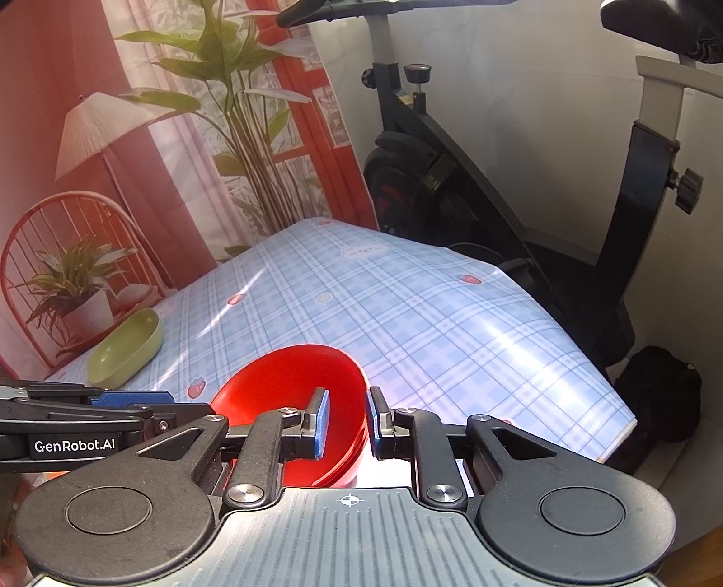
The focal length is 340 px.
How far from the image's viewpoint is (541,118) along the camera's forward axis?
606 mm

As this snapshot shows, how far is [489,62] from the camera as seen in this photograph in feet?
2.05

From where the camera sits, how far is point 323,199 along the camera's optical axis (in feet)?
2.42

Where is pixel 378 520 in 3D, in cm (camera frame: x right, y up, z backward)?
(0.5, -3.5, -5.0)

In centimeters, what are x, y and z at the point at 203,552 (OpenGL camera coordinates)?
(-2.3, -3.7, -4.0)

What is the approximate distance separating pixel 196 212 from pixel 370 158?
0.48 metres

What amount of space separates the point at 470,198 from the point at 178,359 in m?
0.60

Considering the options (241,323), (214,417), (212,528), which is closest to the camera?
(212,528)

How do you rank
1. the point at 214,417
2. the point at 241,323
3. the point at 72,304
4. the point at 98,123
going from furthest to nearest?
the point at 72,304 → the point at 98,123 → the point at 241,323 → the point at 214,417

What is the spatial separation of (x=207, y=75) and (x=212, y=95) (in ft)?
0.16

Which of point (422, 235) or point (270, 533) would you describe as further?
point (422, 235)

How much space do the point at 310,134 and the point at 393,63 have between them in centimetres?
25.5

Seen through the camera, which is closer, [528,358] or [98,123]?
[528,358]

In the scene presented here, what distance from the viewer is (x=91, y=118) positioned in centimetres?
43.9

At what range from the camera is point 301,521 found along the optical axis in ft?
0.16

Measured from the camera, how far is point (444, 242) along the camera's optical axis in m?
0.76

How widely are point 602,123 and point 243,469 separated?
812 mm

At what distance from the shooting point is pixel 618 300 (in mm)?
393

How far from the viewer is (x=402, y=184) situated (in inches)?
31.37

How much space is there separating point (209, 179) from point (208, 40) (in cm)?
31.5

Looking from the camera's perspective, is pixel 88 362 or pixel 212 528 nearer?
pixel 212 528

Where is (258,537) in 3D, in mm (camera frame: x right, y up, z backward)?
(-14, -36, -45)

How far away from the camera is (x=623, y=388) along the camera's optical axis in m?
0.56
